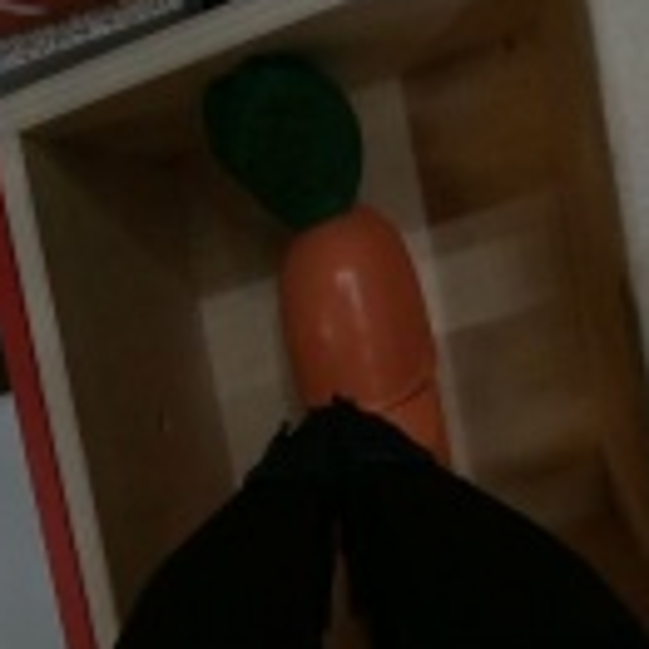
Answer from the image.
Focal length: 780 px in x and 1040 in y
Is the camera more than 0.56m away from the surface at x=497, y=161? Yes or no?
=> No.
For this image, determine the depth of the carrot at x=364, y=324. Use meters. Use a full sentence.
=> The camera sees the carrot at x=364, y=324 at a depth of 0.185m.
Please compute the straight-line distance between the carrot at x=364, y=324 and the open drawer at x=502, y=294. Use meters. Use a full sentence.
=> A string stretched from the carrot at x=364, y=324 to the open drawer at x=502, y=294 would measure 0.059m.
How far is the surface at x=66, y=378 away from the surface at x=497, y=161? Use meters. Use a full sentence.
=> The surface at x=497, y=161 lies at a distance from the surface at x=66, y=378 of about 0.133m.
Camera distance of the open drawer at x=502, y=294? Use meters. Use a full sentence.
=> The open drawer at x=502, y=294 has a depth from the camera of 0.227m.
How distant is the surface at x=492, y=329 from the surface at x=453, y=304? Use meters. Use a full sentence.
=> The distance from the surface at x=453, y=304 to the surface at x=492, y=329 is 0.012m.
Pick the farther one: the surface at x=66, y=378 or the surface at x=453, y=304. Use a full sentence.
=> As for the surface at x=66, y=378 and the surface at x=453, y=304, the farther away is the surface at x=453, y=304.
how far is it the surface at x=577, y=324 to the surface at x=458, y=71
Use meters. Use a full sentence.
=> Taking depth into account, the surface at x=577, y=324 and the surface at x=458, y=71 are 0.064m apart.
